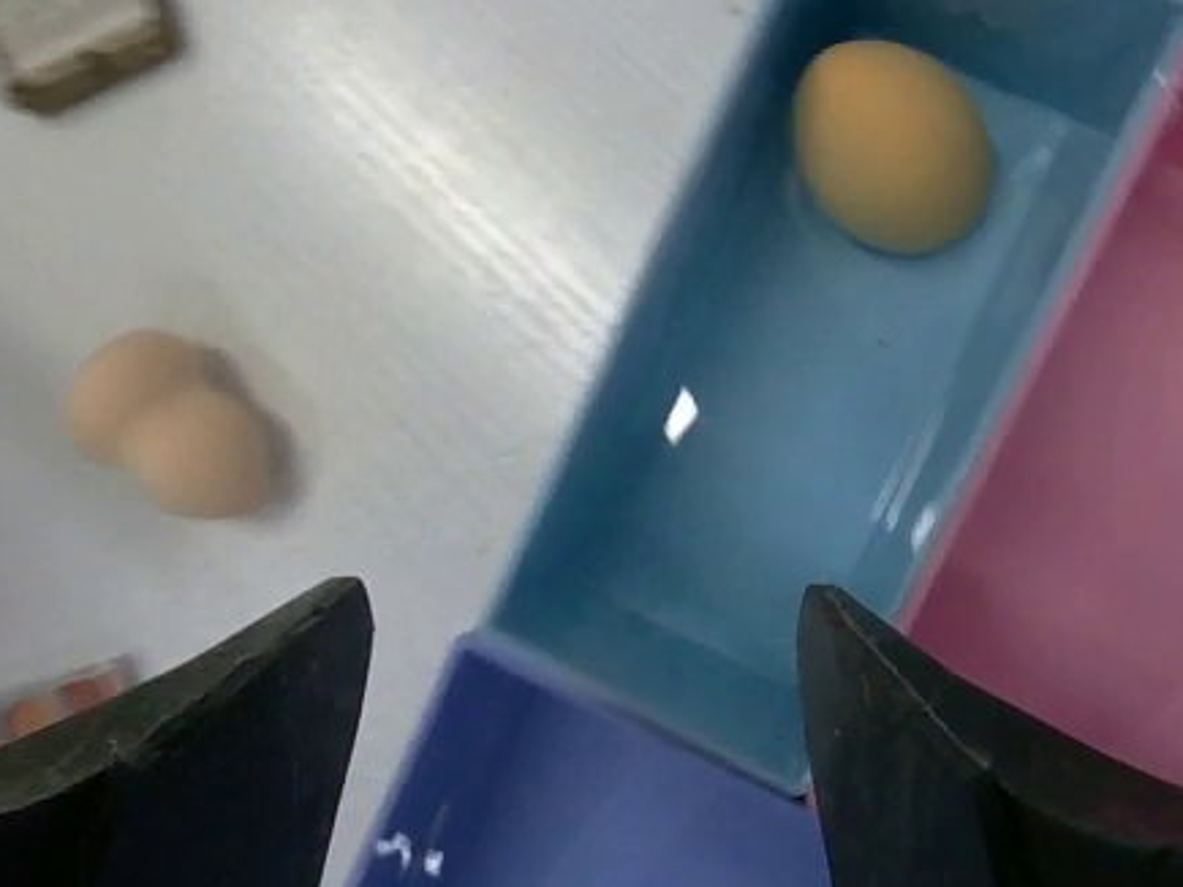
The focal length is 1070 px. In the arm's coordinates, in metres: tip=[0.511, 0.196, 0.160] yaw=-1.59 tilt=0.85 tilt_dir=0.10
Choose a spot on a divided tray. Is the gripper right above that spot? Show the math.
Divided tray: at (583, 616)
Where the gripper would land: (666, 531)
Gap right in the picture ≈ -0.018 m
Gap up in the picture ≈ -0.019 m
Picture right, in the arm's axes = (cos(yaw), sin(yaw)) = (cos(-1.59), sin(-1.59)) = (-0.019, -1.000)
Picture up, in the arm's axes = (-sin(yaw), cos(yaw)) = (1.000, -0.019)
Move = gap right × picture right + gap up × picture up = -0.018 × (-0.019, -1.000) + (-0.019) × (1.000, -0.019) = (-0.019, 0.018) m
Goal = tip + move = (0.511, 0.196) + (-0.019, 0.018) = (0.492, 0.214) m
Distance to move = √((-0.019)² + 0.018²) = 0.026 m
Lined up (within 0.02 m)? 0.026 ≥ 0.02, so no
